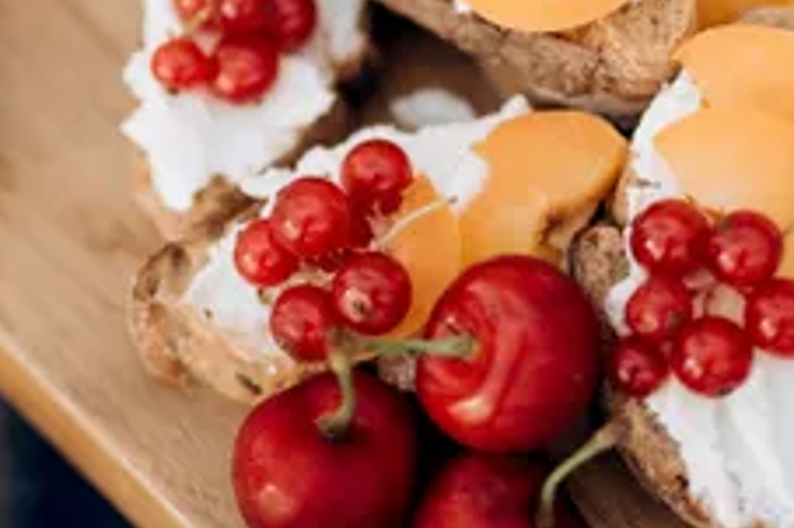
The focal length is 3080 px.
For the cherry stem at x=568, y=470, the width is 0.2 centimetres.
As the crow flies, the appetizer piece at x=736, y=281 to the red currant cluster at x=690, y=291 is 0.8 centimetres.
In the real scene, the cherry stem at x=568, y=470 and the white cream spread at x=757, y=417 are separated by 2.6 centimetres, point to point.
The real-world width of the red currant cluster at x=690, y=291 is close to 2.3 centimetres.
